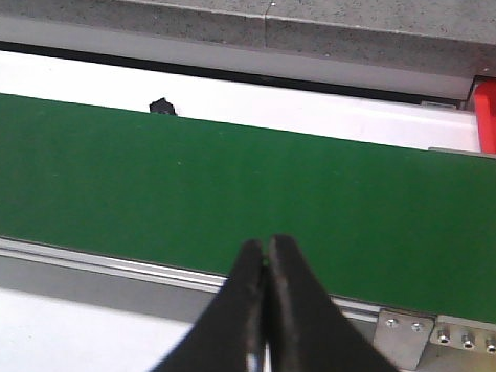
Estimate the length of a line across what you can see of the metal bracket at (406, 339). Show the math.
Physical size ~ 3.2 cm
Opposite edges: (374, 333), (425, 344)
Size in the image = sqrt((425 - 374)**2 + (344 - 333)**2) = 52 px
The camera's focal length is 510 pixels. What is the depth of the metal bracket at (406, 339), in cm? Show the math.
Depth = focal length * physical size / size in the image = 510 * 3.2 / 52 = 31.4 cm
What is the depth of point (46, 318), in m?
0.384
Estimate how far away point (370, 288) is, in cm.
32.6
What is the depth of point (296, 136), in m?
0.427
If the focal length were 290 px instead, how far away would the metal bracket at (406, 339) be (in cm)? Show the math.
Depth = focal length * physical size / size in the image = 290 * 3.2 / 52 = 17.8 cm
